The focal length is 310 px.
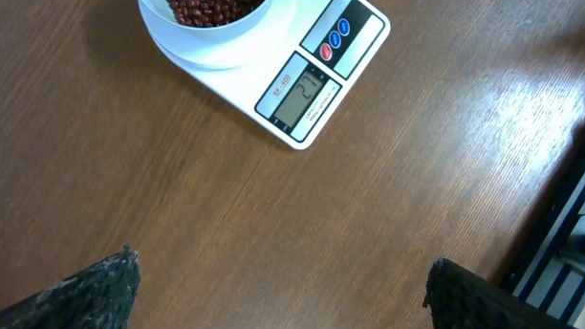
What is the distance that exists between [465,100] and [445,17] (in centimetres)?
8.7

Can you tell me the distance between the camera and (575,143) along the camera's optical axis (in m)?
0.31

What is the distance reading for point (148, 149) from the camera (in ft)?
1.01

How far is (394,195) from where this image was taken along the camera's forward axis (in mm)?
305

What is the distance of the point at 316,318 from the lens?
11.83 inches

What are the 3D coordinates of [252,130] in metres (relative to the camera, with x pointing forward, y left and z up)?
(0.308, 0.039, 0.034)

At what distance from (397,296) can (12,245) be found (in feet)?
1.26

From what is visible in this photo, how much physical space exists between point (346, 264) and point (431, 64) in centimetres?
21.5

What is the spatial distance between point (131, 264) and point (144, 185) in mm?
238

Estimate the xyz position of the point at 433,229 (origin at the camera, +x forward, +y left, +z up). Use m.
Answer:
(0.304, -0.137, -0.063)

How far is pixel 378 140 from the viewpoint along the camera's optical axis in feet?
1.01

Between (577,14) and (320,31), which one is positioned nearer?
(320,31)

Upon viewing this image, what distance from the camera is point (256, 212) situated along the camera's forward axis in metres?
0.30

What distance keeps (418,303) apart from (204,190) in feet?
0.77

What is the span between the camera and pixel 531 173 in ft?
1.00

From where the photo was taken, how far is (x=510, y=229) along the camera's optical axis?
0.996 feet

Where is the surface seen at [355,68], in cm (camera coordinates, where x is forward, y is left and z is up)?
(29.4, -5.9, 9.1)

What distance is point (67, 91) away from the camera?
311 mm

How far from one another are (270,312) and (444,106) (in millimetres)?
265
